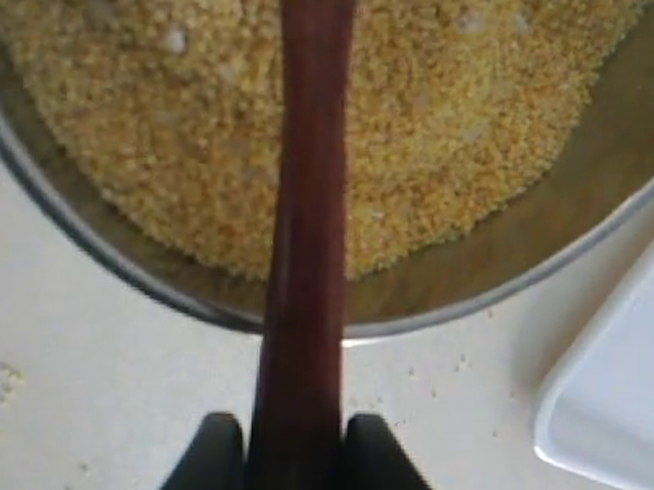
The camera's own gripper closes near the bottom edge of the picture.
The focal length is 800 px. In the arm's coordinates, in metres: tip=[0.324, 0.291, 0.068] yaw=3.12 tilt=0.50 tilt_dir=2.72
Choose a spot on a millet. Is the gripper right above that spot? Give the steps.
Millet: pixel (463, 67)
Going straight down, the gripper lands at: (143, 248)
Gap right in the image: about 0.045 m
Gap up in the image: about 0.048 m
Image right, in the arm's axes = (cos(yaw), sin(yaw)) = (cos(3.12), sin(3.12)) = (-1.000, 0.022)
Image up, in the arm's axes = (-sin(yaw), cos(yaw)) = (-0.022, -1.000)
Move = gap right * image right + gap up * image up = 0.045 * (-1.000, 0.022) + 0.048 * (-0.022, -1.000) = (-0.046, -0.047) m
Goal = tip + move = (0.324, 0.291) + (-0.046, -0.047) = (0.278, 0.244) m
Length of the move = sqrt((-0.046)^2 + (-0.047)^2) = 0.066 m
Lined up (within 0.02 m)? 0.066 >= 0.02, so no
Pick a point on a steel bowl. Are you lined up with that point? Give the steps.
Steel bowl: pixel (560, 252)
Going straight down, the gripper lands at: (143, 248)
Gap right in the image: about 0.057 m
Gap up in the image: about 0.019 m
Image right, in the arm's axes = (cos(yaw), sin(yaw)) = (cos(3.12), sin(3.12)) = (-1.000, 0.022)
Image up, in the arm's axes = (-sin(yaw), cos(yaw)) = (-0.022, -1.000)
Move = gap right * image right + gap up * image up = 0.057 * (-1.000, 0.022) + 0.019 * (-0.022, -1.000) = (-0.057, -0.018) m
Goal = tip + move = (0.324, 0.291) + (-0.057, -0.018) = (0.267, 0.273) m
Length of the move = sqrt((-0.057)^2 + (-0.018)^2) = 0.060 m
Lined up (within 0.02 m)? 0.060 >= 0.02, so no
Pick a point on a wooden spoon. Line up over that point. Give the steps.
Wooden spoon: pixel (309, 197)
Going straight down, the gripper lands at: (143, 248)
Gap right in the image: about 0.004 m
Gap up in the image: about 0.042 m
Image right, in the arm's axes = (cos(yaw), sin(yaw)) = (cos(3.12), sin(3.12)) = (-1.000, 0.022)
Image up, in the arm's axes = (-sin(yaw), cos(yaw)) = (-0.022, -1.000)
Move = gap right * image right + gap up * image up = 0.004 * (-1.000, 0.022) + 0.042 * (-0.022, -1.000) = (-0.005, -0.042) m
Goal = tip + move = (0.324, 0.291) + (-0.005, -0.042) = (0.319, 0.249) m
Length of the move = sqrt((-0.005)^2 + (-0.042)^2) = 0.042 m
Lined up already (within 0.02 m)? 0.042 >= 0.02, so no
